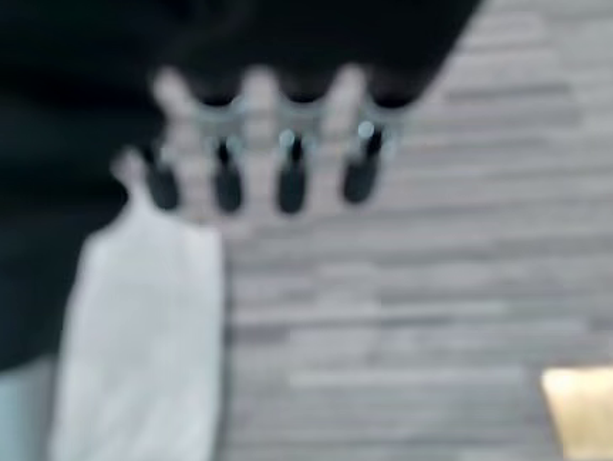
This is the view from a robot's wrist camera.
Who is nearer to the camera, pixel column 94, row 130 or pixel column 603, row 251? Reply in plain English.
Pixel column 94, row 130 is closest.

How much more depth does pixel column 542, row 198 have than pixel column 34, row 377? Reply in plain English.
by 53.2 centimeters

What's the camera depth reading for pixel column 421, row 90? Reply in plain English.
Roughly 10.9 centimeters from the viewpoint.

